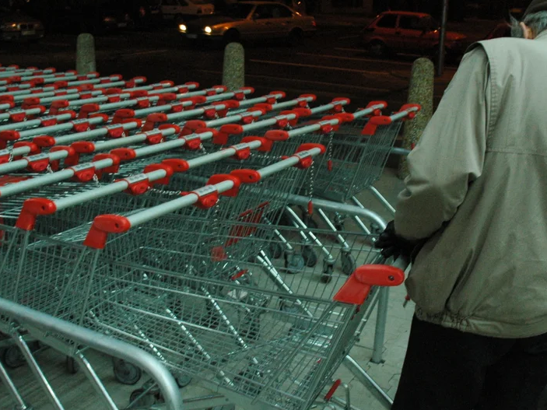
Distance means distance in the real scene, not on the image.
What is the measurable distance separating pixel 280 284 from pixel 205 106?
2326 millimetres

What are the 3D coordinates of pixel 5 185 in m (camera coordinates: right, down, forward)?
(-1.05, -0.08, 2.69)

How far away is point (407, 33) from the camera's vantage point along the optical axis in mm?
18600

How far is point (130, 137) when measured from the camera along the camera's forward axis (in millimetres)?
3903

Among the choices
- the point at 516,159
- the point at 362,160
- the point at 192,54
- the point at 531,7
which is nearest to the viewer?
the point at 516,159

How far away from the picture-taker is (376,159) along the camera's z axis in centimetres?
495

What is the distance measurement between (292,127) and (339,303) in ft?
9.29

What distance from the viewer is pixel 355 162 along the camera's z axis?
4.93 m

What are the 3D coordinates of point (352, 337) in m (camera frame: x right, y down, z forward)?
(0.27, 0.44, 2.33)

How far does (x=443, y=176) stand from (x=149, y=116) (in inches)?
124

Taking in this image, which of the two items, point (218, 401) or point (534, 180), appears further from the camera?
point (218, 401)

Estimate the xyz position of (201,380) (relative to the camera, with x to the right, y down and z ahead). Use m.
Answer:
(-0.24, 0.59, 2.33)

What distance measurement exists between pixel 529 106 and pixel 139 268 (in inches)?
57.8

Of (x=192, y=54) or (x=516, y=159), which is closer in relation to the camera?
(x=516, y=159)

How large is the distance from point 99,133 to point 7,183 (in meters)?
0.97

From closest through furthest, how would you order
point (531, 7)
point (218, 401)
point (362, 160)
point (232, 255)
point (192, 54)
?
point (531, 7) < point (218, 401) < point (232, 255) < point (362, 160) < point (192, 54)

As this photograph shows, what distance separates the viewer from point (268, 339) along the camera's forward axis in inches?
97.8

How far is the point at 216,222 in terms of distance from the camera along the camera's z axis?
2902mm

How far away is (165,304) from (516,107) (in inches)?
61.3

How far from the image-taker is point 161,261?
3.09 m

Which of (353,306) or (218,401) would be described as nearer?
(353,306)

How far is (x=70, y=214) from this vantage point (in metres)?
3.43

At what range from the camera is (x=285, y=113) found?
4.79 metres
